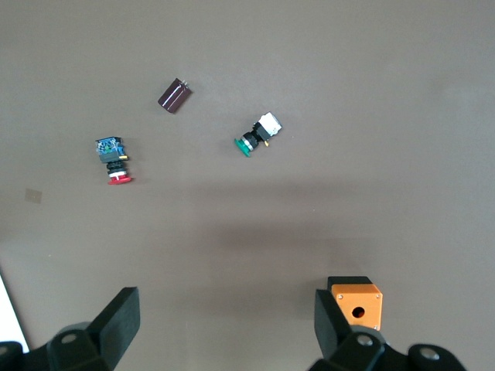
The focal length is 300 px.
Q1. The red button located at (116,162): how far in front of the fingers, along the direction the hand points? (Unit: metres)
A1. 0.355 metres ahead.

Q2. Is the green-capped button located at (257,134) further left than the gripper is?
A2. No

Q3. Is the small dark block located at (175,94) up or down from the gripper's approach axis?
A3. Move up.

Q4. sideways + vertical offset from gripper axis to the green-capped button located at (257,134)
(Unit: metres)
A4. Go 0.028 metres right and 0.107 metres up.

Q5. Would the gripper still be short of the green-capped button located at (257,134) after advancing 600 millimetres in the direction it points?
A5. No

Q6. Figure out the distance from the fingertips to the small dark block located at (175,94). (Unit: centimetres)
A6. 39.9 centimetres in a straight line.

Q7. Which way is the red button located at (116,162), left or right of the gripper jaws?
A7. Pretty sure it's left.

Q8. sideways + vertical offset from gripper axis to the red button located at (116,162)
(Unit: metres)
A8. Move the gripper 0.212 metres left and 0.060 metres up.

